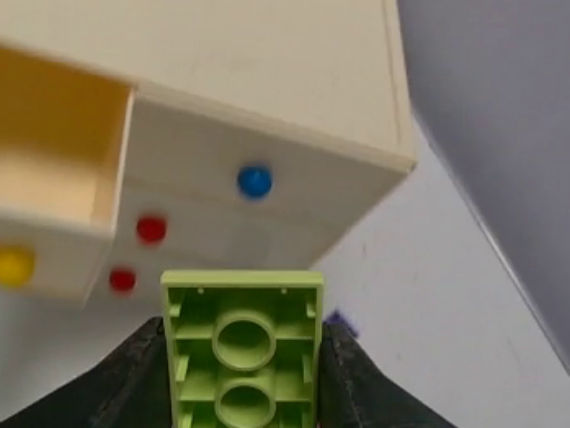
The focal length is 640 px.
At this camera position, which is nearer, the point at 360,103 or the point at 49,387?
the point at 360,103

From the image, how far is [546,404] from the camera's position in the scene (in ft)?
2.06

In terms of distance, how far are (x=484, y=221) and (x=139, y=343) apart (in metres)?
0.69

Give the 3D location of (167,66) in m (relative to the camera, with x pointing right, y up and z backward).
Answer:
(-0.056, 0.070, -0.310)

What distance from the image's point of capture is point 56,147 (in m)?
0.33

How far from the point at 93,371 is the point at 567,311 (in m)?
0.70

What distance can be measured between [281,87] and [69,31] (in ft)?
0.35

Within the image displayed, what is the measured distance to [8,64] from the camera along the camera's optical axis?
292 millimetres

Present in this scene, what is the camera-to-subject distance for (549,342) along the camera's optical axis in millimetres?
677

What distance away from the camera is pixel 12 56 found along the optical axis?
286 millimetres

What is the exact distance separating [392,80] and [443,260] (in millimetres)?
333

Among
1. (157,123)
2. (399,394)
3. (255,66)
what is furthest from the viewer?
(255,66)

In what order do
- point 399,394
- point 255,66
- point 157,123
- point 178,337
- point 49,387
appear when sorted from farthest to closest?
point 49,387 > point 255,66 > point 157,123 > point 178,337 > point 399,394

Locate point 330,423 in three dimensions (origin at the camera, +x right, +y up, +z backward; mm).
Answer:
(8, -36, -107)

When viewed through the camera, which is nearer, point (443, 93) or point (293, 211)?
point (293, 211)

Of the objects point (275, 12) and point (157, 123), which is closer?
point (157, 123)

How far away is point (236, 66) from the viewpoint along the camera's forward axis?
0.33 meters

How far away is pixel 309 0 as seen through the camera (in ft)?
1.26

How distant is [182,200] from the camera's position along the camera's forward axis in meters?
0.38

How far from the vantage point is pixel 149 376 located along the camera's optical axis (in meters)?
0.11

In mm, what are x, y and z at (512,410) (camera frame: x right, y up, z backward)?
(218, -189, -605)

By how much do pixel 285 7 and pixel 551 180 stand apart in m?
0.45

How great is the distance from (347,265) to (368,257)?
0.093ft
